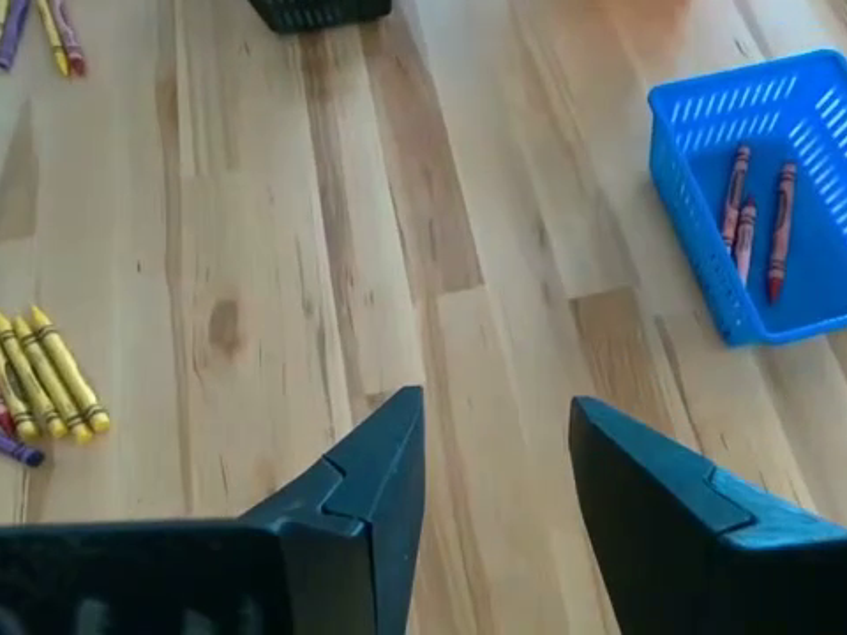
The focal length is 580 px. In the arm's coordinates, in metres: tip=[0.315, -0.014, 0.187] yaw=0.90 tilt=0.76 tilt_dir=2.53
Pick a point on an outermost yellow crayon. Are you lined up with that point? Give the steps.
Outermost yellow crayon: pixel (46, 373)
Spot straight below the gripper: (505, 507)
Gap right in the picture ≈ -0.256 m
Gap up in the picture ≈ 0.071 m
Picture right, in the arm's axes = (cos(yaw), sin(yaw)) = (cos(0.90), sin(0.90)) = (0.622, 0.783)
Picture up, in the arm's axes = (-sin(yaw), cos(yaw)) = (-0.783, 0.622)
Move = gap right · picture right + gap up · picture up = -0.256 · (0.622, 0.783) + 0.071 · (-0.783, 0.622) = (-0.215, -0.156) m
Target = tip + move = (0.315, -0.014) + (-0.215, -0.156) = (0.100, -0.170) m
Distance to move = √((-0.215)² + (-0.156)²) = 0.266 m
Lined up (within 0.02 m)? 0.266 ≥ 0.02, so no
